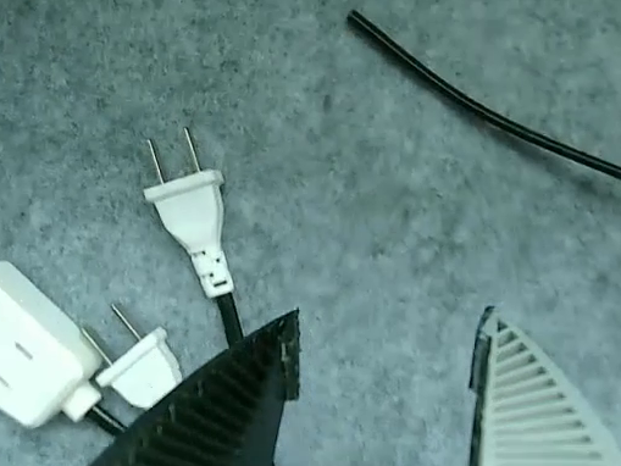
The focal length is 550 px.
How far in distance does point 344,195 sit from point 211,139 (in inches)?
1.95

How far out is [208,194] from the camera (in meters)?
0.184

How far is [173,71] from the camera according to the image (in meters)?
0.193

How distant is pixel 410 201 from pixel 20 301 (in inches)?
5.14

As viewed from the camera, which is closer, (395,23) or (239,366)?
(239,366)

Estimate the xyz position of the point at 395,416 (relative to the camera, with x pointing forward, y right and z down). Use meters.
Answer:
(0.183, 0.029, 0.062)

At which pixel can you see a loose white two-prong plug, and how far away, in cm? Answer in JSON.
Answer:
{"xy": [192, 210], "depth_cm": 18.4}

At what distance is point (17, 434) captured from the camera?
0.639 feet

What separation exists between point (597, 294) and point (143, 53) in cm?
17.3

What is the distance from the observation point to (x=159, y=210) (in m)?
0.185

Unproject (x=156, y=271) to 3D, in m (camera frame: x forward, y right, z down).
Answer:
(0.192, -0.053, 0.013)

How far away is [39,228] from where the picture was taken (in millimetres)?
196

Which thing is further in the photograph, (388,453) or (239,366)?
(388,453)

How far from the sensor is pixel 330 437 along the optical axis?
0.185 meters

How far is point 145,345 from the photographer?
183 mm

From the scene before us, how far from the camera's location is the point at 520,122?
18.2 centimetres

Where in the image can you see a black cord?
(526, 133)

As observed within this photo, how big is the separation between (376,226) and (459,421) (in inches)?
2.79

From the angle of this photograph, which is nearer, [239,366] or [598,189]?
[239,366]
